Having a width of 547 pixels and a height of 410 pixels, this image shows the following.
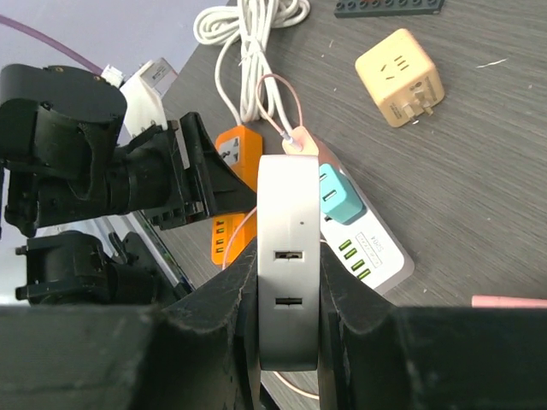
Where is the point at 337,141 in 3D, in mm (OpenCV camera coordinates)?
(69, -69, 396)

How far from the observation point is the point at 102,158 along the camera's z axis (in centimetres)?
25.6

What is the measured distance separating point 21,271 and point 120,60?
1.300ft

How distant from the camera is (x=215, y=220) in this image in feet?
1.38

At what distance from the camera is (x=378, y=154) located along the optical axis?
0.36 m

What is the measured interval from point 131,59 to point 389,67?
475 mm

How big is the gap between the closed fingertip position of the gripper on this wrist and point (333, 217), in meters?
0.16

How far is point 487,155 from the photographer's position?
0.30 m

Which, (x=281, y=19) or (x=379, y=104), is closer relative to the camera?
(x=379, y=104)

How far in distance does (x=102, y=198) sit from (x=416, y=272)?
263 millimetres

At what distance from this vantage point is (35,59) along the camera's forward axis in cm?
55.3

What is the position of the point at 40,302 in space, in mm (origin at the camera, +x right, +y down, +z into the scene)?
(-214, 90, 352)

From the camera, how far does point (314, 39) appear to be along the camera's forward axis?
1.508 ft

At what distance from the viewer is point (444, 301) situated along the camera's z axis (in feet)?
0.95

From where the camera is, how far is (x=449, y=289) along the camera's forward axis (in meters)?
0.29

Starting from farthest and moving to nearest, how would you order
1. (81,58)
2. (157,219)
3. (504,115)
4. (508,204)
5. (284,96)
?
1. (81,58)
2. (284,96)
3. (157,219)
4. (504,115)
5. (508,204)

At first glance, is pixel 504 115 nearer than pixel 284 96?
Yes

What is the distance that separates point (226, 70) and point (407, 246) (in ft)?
1.21

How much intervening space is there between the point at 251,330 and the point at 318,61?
1.344ft

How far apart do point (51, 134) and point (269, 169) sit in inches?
7.21

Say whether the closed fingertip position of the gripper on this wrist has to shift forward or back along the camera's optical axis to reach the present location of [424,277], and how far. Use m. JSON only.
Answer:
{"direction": "forward", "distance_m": 0.156}

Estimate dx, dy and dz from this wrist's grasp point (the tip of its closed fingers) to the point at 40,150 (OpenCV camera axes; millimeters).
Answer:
(-150, -51, 88)

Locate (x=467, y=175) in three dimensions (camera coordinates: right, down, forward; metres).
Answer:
(0.168, -0.025, 0.308)

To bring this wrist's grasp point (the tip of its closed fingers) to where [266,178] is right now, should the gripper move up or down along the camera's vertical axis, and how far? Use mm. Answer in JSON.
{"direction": "up", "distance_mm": 25}

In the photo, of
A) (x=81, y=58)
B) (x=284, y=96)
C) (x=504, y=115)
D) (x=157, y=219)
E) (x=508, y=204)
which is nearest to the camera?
(x=508, y=204)

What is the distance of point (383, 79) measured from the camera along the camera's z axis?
0.32 m

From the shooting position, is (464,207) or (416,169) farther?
(416,169)
